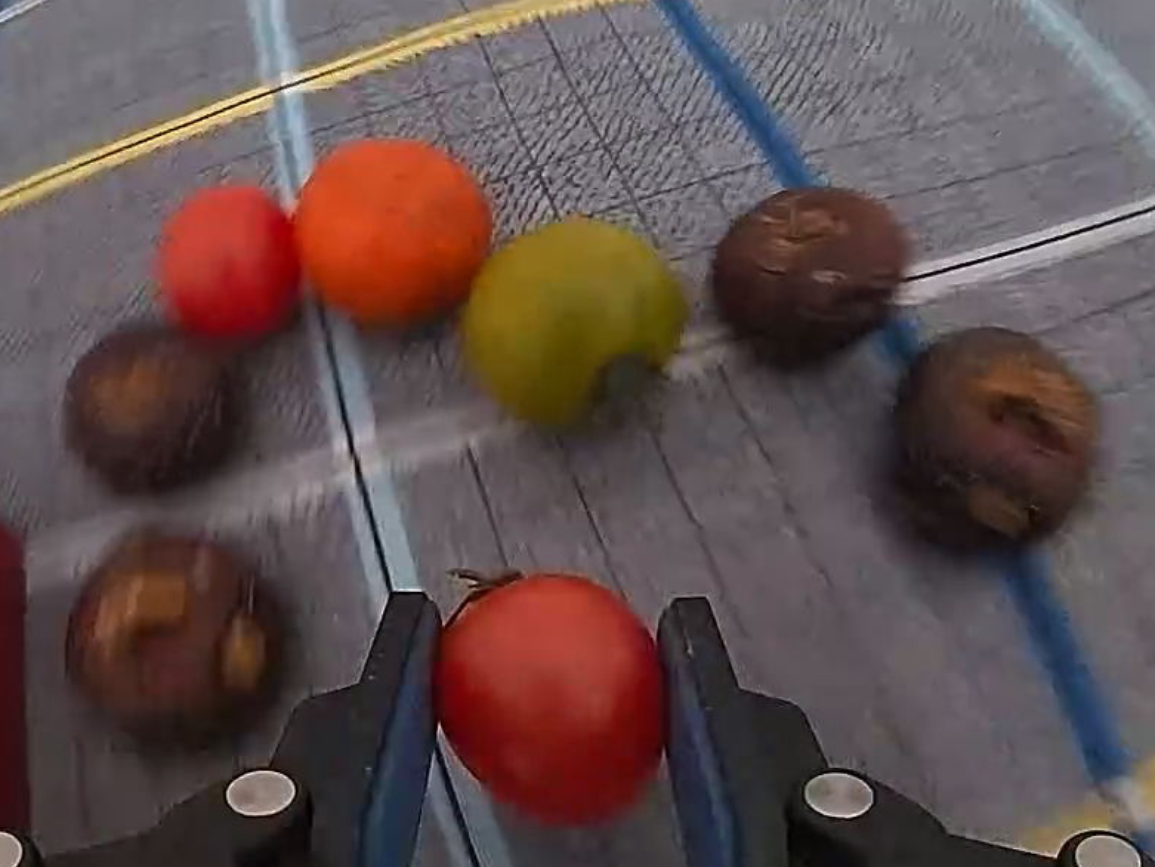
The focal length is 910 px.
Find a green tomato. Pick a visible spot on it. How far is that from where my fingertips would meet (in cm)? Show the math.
Where the fingertips would meet: at (542, 622), depth ≈ 13.1 cm
Green tomato: at (568, 301), depth ≈ 14.0 cm
Forward = object depth - fingertip depth = 14.0 - 13.1 = 0.9 cm
Right of the fingertips ≈ 0.4 cm
Down from the fingertips ≈ -4.8 cm
Total distance = sqrt(forward^2 + right^2 + down^2) = sqrt(0.9^2 + 0.4^2 + (-4.8)^2) = 4.9 cm
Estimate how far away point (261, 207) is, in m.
0.165
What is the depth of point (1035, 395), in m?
0.130
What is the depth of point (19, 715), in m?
0.143
